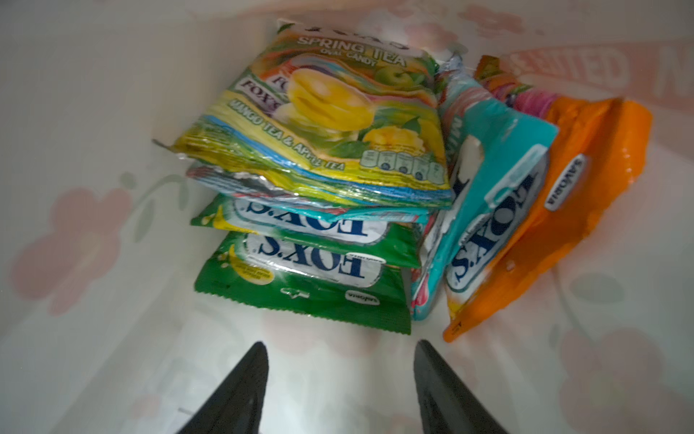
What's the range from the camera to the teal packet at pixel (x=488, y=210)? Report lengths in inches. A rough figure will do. ~4 inches
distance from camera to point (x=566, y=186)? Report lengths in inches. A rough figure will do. ~4 inches
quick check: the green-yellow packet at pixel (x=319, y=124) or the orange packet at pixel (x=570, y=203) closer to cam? the orange packet
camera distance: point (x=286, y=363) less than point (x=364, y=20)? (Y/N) Y
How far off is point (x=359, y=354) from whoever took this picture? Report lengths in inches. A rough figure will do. ~6 inches
